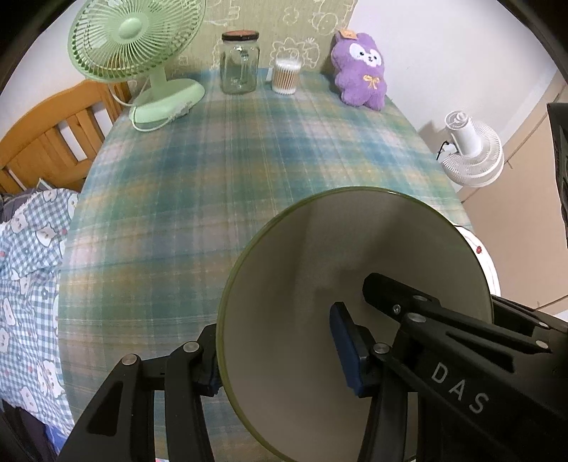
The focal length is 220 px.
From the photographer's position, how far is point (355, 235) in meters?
0.11

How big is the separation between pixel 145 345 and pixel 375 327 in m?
0.22

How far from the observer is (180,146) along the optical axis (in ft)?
0.94

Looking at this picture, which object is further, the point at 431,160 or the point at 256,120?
the point at 431,160

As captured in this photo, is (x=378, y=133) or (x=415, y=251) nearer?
(x=415, y=251)

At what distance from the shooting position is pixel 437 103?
522mm

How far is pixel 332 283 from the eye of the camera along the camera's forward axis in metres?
0.12

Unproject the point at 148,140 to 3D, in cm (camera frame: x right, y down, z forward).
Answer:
(-23.6, -18.5, 28.6)

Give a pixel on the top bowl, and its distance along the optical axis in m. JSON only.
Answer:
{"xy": [355, 302], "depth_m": 0.127}

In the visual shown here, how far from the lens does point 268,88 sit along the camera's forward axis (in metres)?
0.39

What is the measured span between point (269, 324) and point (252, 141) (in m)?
0.29

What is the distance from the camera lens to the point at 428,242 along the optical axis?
9.9cm

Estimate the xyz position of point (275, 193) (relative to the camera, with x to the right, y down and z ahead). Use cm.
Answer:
(-1.4, -7.0, 27.2)

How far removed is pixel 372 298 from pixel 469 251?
0.06 meters

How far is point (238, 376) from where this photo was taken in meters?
0.07

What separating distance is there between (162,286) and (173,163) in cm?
18.1

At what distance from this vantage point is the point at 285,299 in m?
0.11

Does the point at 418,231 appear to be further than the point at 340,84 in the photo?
No
